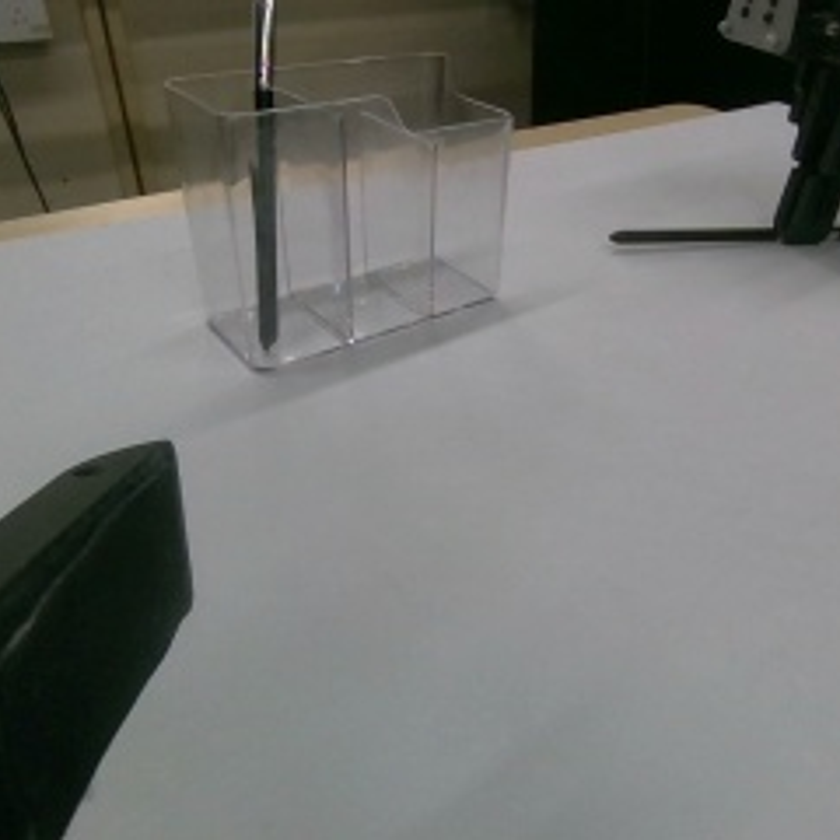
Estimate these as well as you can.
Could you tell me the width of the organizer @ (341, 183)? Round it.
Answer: 13cm
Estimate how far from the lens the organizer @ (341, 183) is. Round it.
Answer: 28cm
